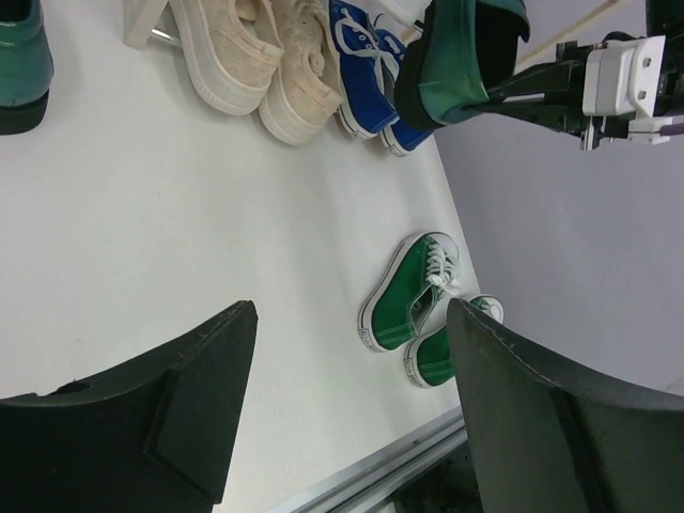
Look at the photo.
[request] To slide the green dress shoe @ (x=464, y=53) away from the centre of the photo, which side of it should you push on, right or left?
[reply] left
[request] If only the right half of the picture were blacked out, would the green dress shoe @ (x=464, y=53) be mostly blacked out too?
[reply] yes
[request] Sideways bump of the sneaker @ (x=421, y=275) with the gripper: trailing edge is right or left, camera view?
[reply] left
